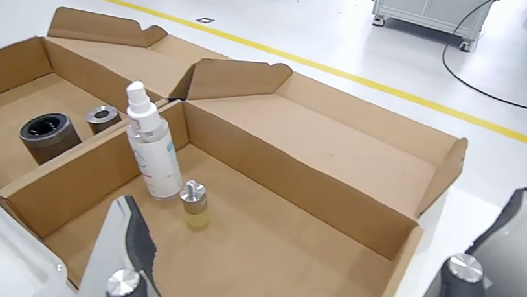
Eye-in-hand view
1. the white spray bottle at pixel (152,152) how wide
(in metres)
0.041
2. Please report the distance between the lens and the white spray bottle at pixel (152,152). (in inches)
12.4
